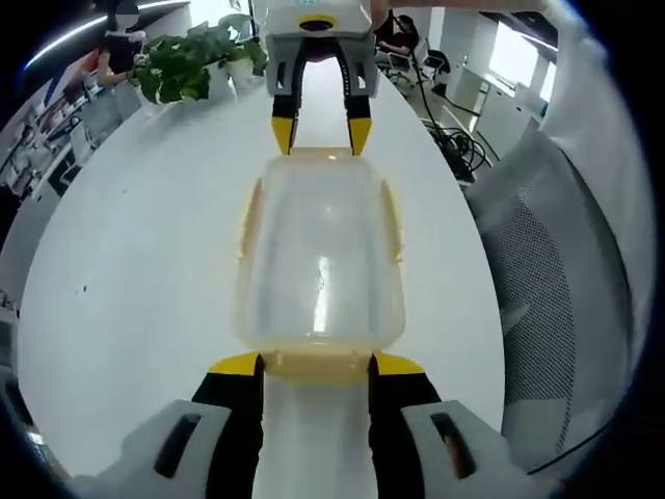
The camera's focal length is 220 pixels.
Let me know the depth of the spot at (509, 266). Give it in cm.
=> approx. 22.1 cm
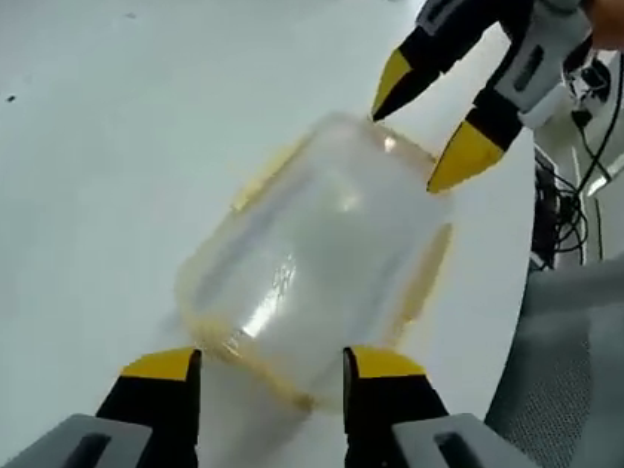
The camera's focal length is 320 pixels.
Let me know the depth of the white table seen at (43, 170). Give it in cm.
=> approx. 20.0 cm
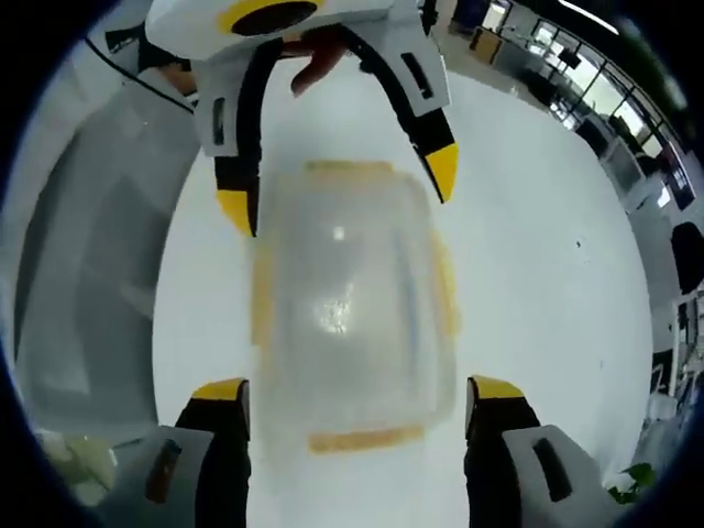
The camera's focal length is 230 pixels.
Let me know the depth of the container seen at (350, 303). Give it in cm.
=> approx. 19.6 cm
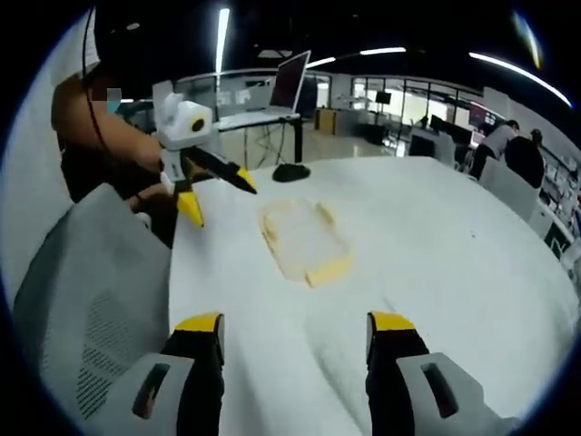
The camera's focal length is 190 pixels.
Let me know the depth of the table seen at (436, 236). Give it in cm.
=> approx. 30.8 cm
